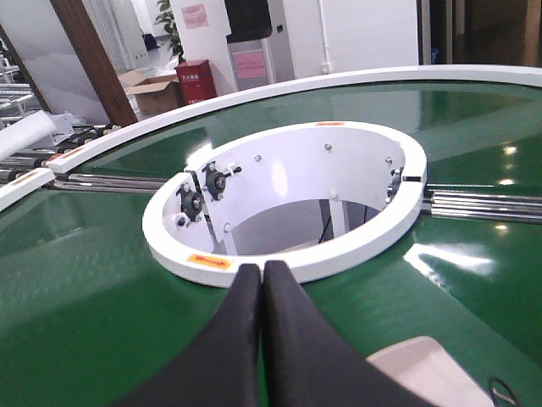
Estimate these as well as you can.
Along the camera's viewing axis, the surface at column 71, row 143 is 175.8 cm out.
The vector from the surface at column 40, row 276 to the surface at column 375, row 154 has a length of 76.8 cm.
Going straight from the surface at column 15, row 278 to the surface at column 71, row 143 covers 105.8 cm.
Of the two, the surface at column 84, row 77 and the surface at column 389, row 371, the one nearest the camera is the surface at column 389, row 371.
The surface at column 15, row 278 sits 81.3 cm from the camera.
